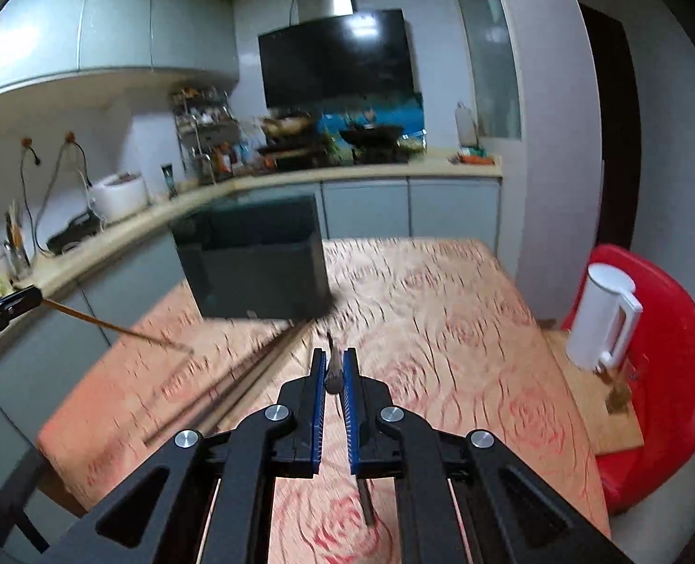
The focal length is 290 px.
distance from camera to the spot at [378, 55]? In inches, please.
46.3in.
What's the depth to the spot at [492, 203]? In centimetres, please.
104.6cm.
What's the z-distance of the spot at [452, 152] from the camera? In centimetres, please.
146.4cm.
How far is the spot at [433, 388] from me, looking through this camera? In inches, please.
10.7in.
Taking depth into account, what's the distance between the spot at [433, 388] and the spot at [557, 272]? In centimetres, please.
88.1cm.
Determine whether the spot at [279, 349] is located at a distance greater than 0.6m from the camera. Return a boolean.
False
